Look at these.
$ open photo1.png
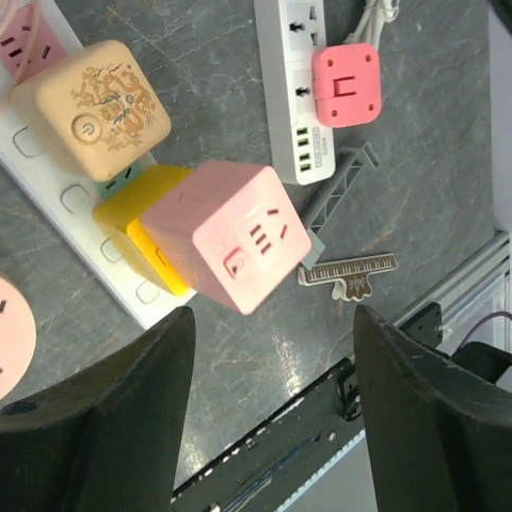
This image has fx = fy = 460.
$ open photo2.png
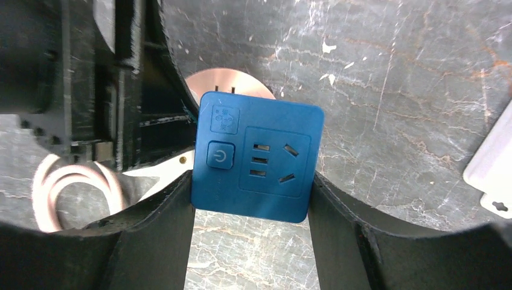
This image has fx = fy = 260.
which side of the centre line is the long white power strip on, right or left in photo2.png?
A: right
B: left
A
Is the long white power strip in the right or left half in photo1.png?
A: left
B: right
A
